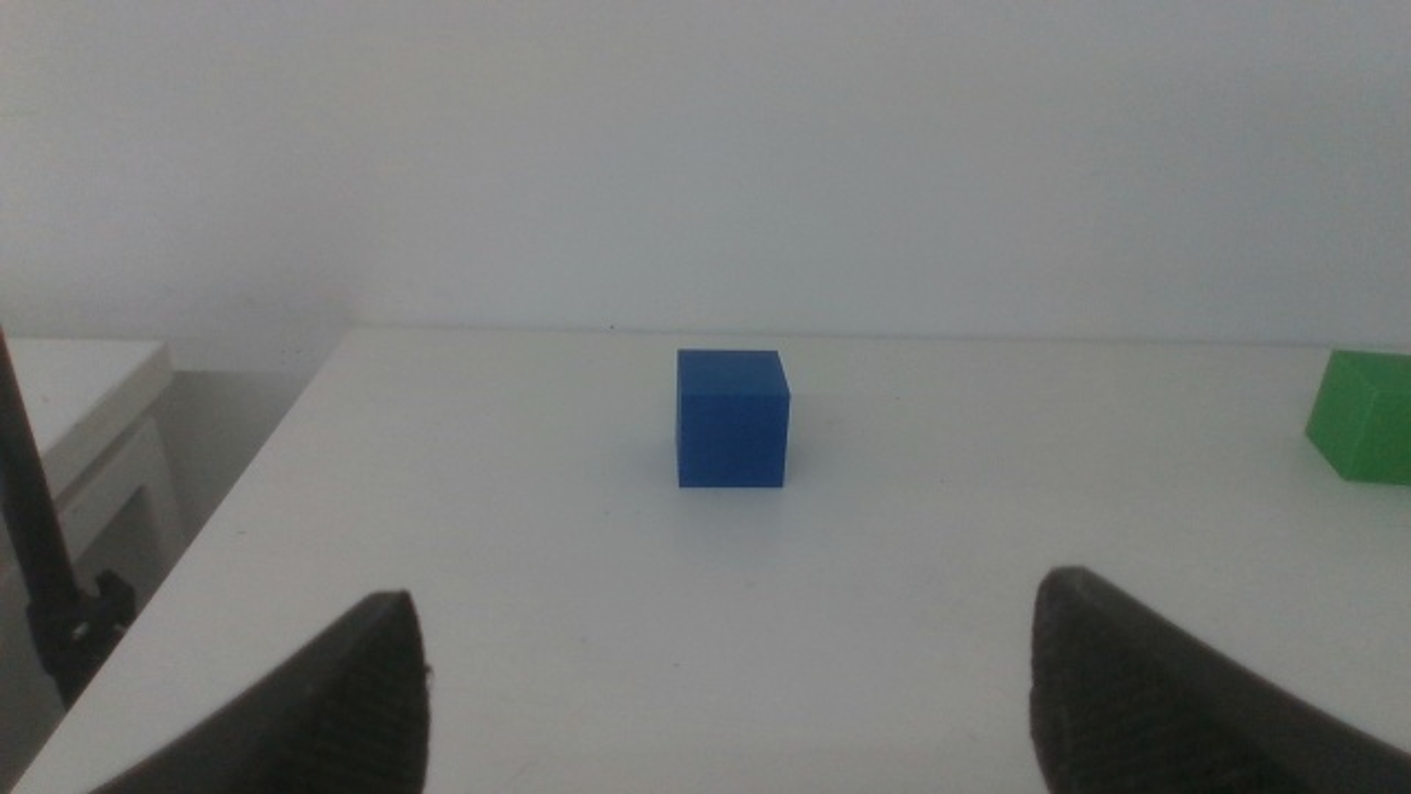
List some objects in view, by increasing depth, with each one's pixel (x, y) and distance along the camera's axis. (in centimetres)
1. blue cube: [733, 406]; 46.6 cm
2. green cube: [1361, 413]; 49.8 cm

